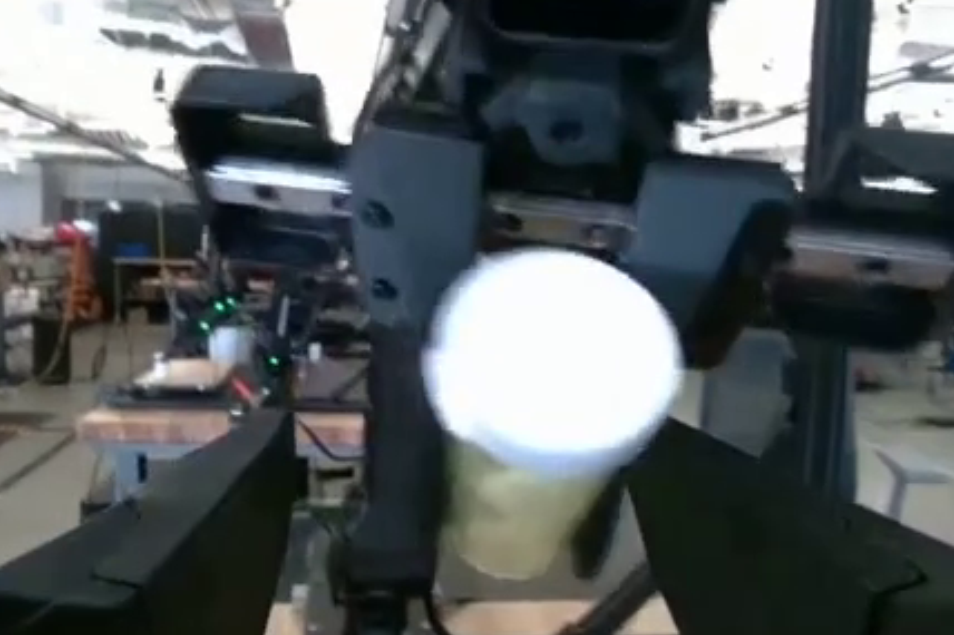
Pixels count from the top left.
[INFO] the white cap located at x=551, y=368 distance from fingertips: 3 cm
